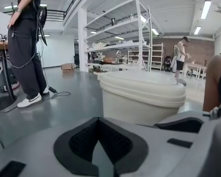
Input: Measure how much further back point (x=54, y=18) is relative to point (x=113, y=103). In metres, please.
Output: 2.34 meters.
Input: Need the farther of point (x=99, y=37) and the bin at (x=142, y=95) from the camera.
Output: Point (x=99, y=37).
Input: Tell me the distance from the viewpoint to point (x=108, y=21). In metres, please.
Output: 1.82 meters.
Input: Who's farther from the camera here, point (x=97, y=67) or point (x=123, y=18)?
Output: Point (x=97, y=67).
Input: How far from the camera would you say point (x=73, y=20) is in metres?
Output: 2.48 meters.
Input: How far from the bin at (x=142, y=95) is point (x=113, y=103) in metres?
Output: 0.11 meters.
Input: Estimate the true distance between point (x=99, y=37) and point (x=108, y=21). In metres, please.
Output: 0.54 meters.
